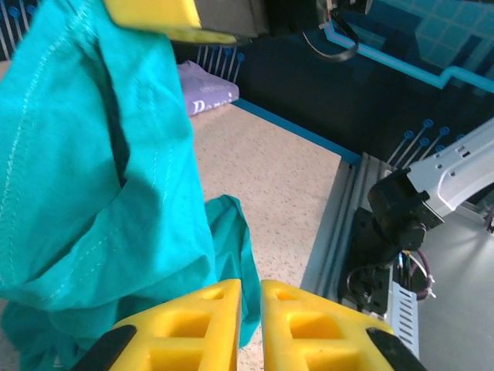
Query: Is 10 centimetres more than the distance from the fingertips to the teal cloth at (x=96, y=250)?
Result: Yes
